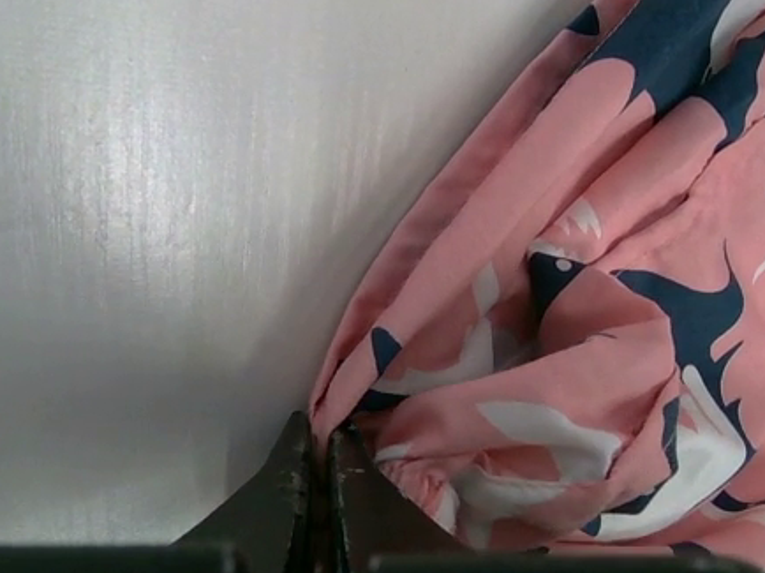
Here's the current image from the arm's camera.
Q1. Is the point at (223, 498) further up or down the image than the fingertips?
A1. Down

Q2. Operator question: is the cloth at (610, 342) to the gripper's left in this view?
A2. No

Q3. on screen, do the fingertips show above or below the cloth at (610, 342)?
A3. Below

